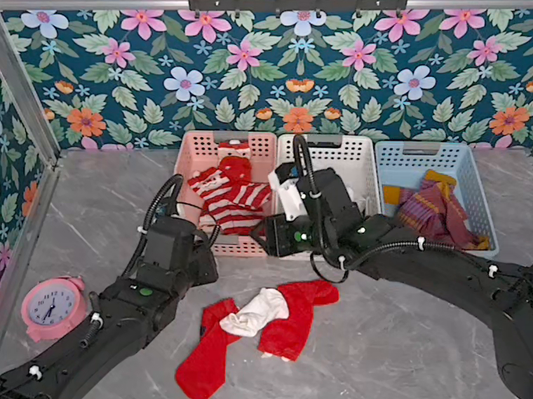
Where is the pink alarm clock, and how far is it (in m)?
(48, 304), 0.943 m
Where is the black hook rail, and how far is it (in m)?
(399, 4), 0.937 m
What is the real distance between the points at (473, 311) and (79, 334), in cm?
42.0
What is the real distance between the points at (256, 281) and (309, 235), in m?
0.269
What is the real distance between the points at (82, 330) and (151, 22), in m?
0.667
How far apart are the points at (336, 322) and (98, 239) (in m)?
0.519
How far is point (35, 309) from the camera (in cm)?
94.1
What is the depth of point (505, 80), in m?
1.113
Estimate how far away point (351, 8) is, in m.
0.939
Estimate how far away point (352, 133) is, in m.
1.218
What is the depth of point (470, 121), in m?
1.203
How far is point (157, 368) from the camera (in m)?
0.899
